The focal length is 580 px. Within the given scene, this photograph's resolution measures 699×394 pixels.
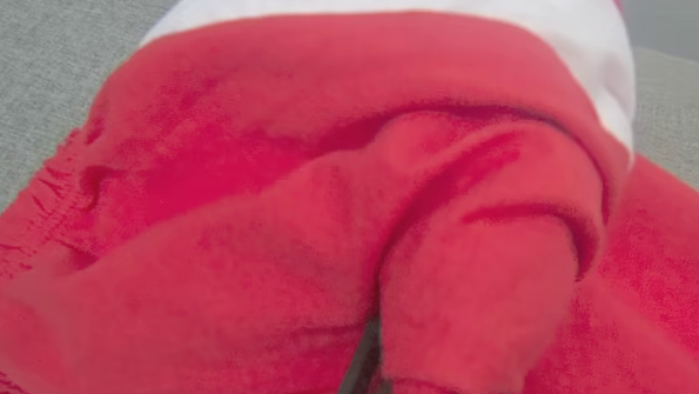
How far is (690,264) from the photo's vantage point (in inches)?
6.21

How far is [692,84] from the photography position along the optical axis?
0.738ft

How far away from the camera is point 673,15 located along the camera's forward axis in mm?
469

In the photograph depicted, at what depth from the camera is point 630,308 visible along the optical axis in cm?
15.4

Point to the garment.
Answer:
[318,274]

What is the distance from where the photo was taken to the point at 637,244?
0.520ft
